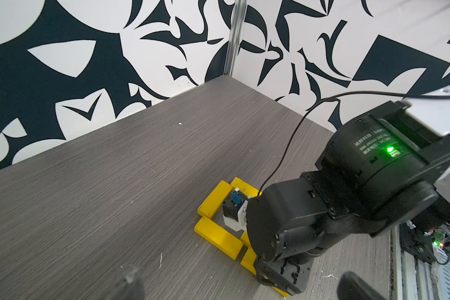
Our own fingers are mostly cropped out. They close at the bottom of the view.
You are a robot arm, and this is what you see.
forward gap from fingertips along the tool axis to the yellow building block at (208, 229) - 8.8in
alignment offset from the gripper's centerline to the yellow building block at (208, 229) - 2.0in left, 6.8in down
